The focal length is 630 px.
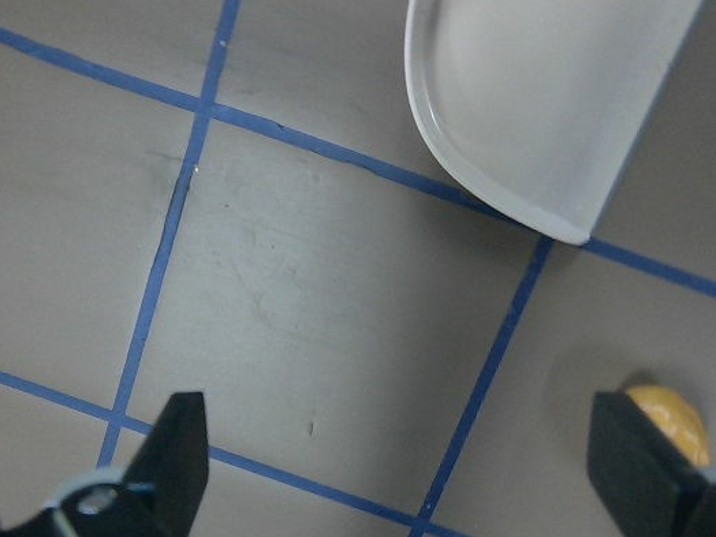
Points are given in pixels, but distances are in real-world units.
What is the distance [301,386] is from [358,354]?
46mm

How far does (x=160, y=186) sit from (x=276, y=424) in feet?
0.596

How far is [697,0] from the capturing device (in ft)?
1.280

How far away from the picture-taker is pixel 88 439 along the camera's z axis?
456 mm

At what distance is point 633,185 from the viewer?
1.334 feet

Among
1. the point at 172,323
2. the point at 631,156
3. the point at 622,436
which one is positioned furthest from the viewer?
the point at 172,323

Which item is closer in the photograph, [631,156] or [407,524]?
[631,156]

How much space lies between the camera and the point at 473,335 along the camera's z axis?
430 millimetres

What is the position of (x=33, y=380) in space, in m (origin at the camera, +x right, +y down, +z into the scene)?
(-0.234, 0.081, 0.452)

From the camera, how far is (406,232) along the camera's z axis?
417 mm

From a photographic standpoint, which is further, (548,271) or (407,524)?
(407,524)

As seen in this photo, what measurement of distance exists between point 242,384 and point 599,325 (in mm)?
245

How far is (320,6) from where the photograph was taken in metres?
0.392

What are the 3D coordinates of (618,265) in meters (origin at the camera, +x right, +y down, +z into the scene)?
(0.170, -0.002, 0.415)

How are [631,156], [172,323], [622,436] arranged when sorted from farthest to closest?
[172,323] > [631,156] > [622,436]

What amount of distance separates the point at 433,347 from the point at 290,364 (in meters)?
0.099

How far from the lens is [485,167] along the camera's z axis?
40.5 centimetres

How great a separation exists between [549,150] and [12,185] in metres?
0.353

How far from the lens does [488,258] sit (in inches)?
16.67

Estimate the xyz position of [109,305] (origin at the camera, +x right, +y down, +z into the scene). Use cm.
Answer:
(-17.0, 2.5, 43.0)

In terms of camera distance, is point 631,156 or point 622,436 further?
point 631,156

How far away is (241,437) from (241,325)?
8.4 cm

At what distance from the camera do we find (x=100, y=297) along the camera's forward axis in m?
0.429
